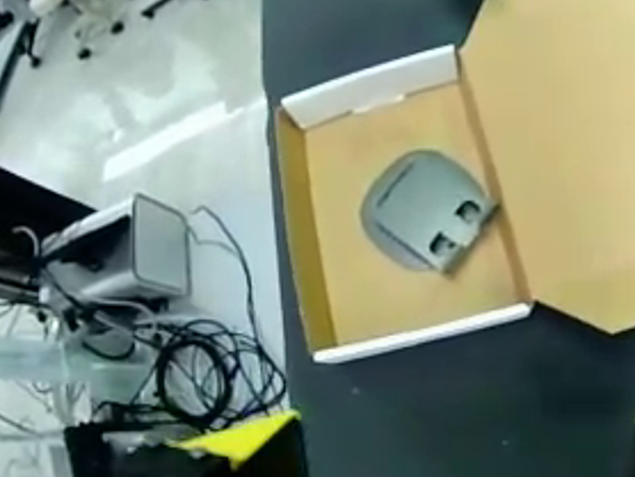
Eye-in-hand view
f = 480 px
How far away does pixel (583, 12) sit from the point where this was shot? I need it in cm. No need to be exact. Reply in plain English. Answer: In camera coordinates, pixel (583, 12) has a depth of 26 cm.
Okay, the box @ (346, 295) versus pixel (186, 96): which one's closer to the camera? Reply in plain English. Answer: Between the box @ (346, 295) and pixel (186, 96), the one closer to the camera is the box @ (346, 295).
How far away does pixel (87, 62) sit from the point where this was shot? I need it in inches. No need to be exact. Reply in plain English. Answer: Along the camera's viewing axis, pixel (87, 62) is 79 in out.
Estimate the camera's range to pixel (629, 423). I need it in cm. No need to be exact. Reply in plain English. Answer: Looking through the camera, pixel (629, 423) is about 25 cm away.
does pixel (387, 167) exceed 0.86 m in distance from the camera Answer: no
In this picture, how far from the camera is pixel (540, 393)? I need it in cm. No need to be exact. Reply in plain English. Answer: Pixel (540, 393) appears at a camera distance of 28 cm.
